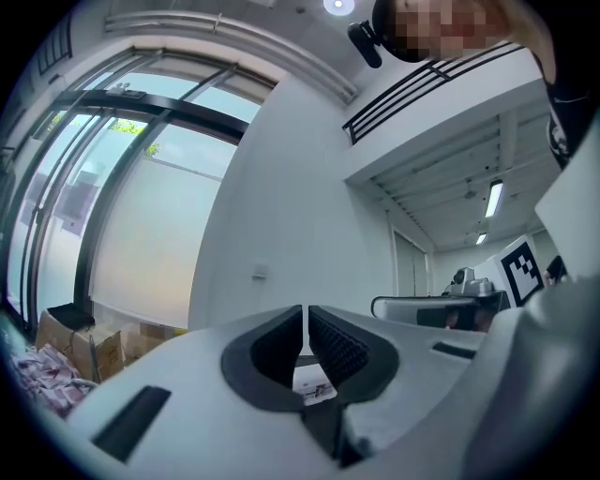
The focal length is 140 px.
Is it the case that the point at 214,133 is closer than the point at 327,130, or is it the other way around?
the point at 214,133

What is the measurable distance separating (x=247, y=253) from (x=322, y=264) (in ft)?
1.932

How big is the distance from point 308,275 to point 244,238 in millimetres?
521

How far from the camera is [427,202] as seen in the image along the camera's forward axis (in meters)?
2.004

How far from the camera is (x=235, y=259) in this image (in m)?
0.762

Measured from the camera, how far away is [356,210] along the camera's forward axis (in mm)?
1558

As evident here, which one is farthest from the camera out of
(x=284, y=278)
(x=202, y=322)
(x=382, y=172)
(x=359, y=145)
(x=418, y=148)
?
(x=382, y=172)

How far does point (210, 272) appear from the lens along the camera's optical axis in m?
0.667

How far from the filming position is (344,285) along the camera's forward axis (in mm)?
1192

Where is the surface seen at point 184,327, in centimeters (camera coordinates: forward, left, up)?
(72.6, 83.4, -64.5)

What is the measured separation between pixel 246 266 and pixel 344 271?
0.851m

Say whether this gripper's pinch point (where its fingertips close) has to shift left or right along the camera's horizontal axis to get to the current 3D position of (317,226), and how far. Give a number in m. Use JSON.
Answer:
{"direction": "right", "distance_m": 0.121}

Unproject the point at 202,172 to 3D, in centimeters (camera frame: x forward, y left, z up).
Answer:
(101.3, 86.3, 55.6)

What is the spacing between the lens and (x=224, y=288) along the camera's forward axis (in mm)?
692

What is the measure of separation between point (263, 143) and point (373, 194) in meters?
1.603

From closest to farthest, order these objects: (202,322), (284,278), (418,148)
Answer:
(202,322) < (284,278) < (418,148)

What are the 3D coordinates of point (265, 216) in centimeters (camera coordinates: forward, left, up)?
(92.2, 24.1, 14.1)

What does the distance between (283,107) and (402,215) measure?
2.712 metres

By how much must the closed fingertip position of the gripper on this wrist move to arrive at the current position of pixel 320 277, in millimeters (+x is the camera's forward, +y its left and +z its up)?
(950, -134, -263)

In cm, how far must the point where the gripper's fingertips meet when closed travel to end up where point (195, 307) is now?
78.6

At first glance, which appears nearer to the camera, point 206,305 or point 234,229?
point 206,305

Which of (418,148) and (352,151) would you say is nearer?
(418,148)

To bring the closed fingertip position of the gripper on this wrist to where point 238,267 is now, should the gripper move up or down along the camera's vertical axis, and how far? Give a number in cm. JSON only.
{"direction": "down", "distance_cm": 12.3}

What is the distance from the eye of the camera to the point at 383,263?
5.555 feet

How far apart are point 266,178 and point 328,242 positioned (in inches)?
28.18

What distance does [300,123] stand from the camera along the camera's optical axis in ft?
4.529

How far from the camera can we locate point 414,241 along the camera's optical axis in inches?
115.43
